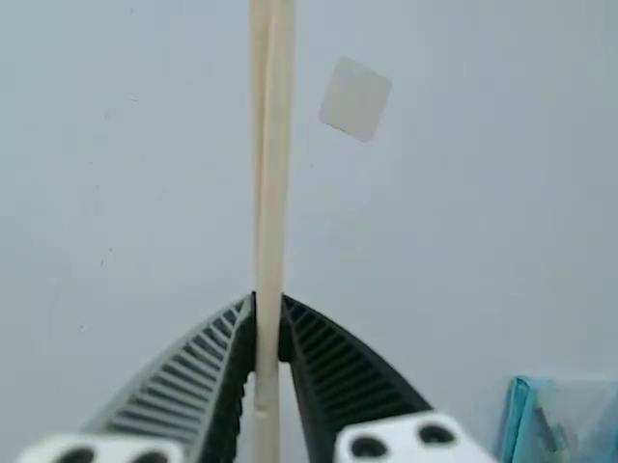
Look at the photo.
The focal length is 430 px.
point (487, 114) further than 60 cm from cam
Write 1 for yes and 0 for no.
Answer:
0
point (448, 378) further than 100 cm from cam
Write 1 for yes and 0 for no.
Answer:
0
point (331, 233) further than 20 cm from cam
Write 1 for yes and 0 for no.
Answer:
1
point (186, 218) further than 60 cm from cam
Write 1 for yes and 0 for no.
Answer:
0
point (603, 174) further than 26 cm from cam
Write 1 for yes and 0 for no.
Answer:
1
